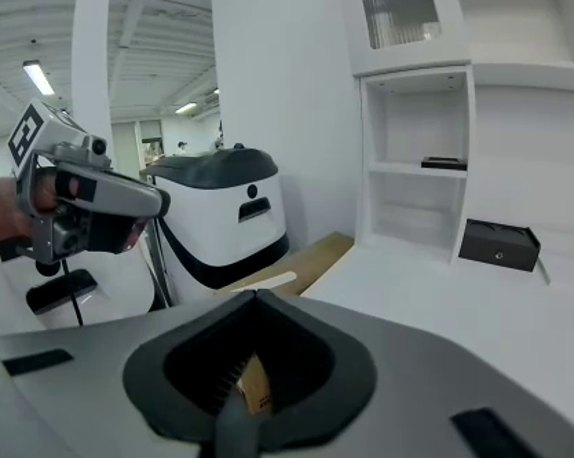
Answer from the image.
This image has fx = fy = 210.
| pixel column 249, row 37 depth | 869 millimetres |
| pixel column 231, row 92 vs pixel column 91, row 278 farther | pixel column 231, row 92 |
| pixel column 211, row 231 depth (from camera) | 673 millimetres |
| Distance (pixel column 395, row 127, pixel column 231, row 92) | 1018 millimetres |
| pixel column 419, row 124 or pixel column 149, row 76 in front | pixel column 419, row 124 |
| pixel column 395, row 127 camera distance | 641 millimetres |
